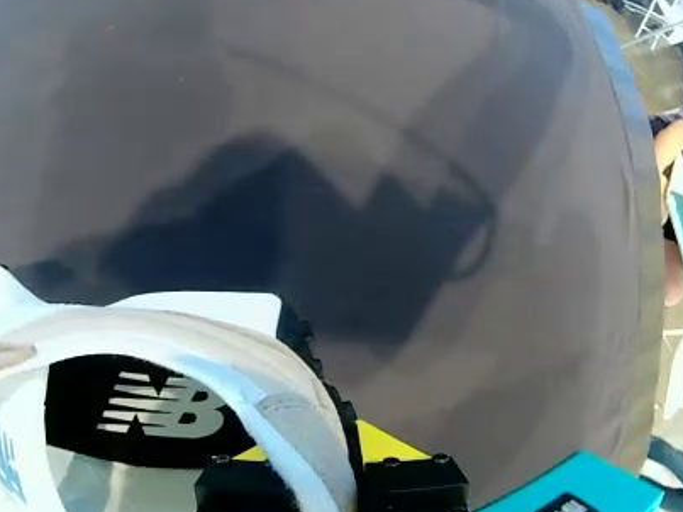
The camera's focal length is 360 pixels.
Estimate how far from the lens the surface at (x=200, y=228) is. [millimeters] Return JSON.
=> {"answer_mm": 220}
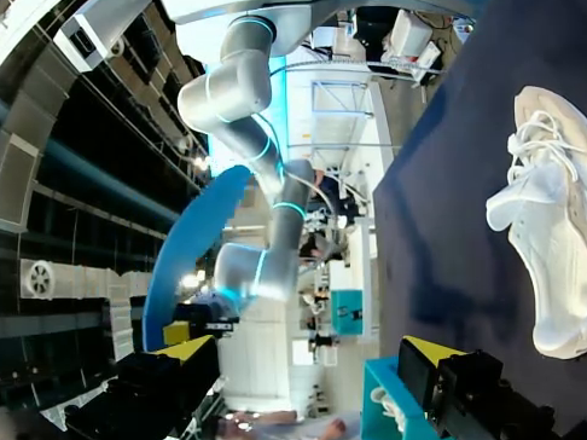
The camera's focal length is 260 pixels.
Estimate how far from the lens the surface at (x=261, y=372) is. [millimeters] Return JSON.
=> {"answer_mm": 6035}
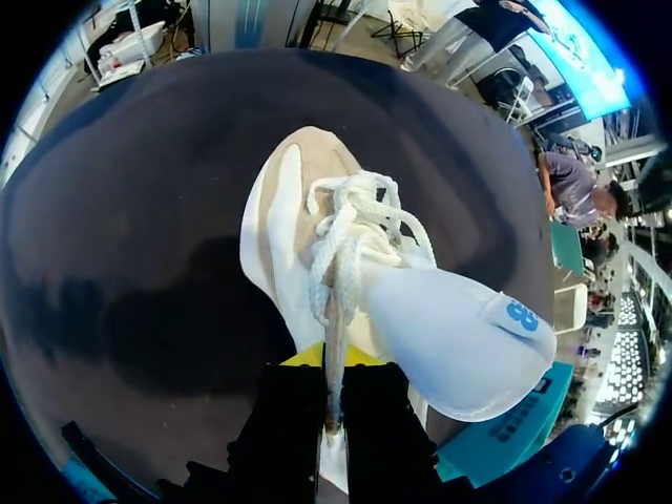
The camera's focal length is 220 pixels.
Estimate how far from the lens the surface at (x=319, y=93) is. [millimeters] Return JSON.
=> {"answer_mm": 216}
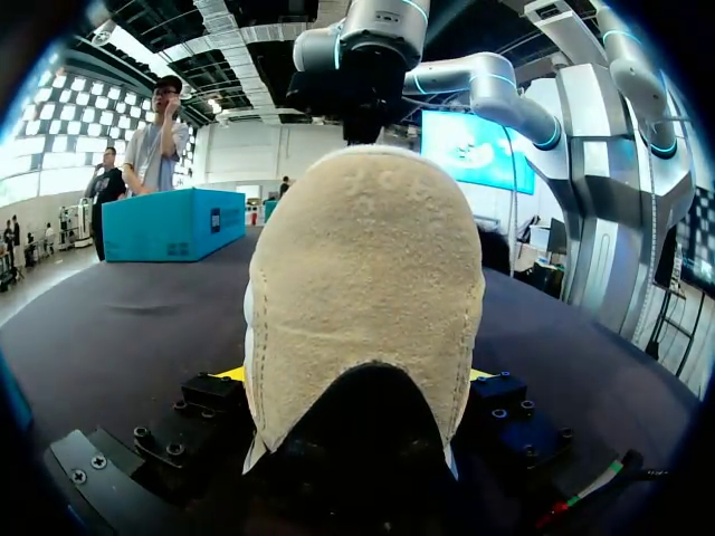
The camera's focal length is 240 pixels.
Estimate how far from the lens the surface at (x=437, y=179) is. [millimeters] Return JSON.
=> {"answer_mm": 61}
